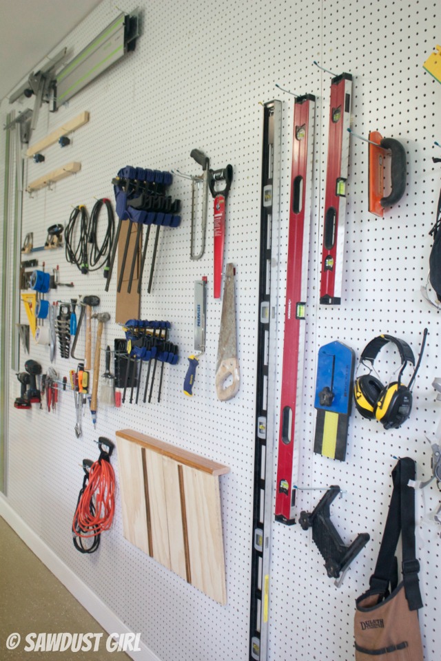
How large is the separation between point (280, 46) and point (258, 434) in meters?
1.29

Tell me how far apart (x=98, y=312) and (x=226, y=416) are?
1.19 meters

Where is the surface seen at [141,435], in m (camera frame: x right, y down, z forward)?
(-0.37, 0.50, 2.22)

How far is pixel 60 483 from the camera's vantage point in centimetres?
304

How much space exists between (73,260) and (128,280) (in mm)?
672

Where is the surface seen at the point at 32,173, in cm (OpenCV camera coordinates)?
(-143, -119, 356)

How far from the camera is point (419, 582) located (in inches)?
45.5

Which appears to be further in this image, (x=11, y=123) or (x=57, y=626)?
(x=11, y=123)

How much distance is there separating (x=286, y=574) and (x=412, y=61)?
5.03 feet

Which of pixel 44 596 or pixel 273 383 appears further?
pixel 44 596

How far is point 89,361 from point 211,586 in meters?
1.39

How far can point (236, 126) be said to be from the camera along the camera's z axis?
172cm

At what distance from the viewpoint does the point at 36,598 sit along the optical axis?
2852mm

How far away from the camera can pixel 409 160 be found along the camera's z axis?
1.18 metres

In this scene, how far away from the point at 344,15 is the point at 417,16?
9.9 inches

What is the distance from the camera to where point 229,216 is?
1.75 metres

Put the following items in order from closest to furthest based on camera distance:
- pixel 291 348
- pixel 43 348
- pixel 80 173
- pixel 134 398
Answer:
pixel 291 348, pixel 134 398, pixel 80 173, pixel 43 348

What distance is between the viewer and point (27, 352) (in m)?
3.63

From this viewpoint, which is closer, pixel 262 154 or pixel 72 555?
pixel 262 154

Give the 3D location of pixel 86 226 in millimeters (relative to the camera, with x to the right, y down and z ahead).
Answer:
(-780, -603, 2721)

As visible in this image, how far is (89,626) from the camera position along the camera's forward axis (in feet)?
8.45

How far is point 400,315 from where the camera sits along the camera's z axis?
1.21m

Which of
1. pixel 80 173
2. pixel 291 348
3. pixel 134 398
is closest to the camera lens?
pixel 291 348
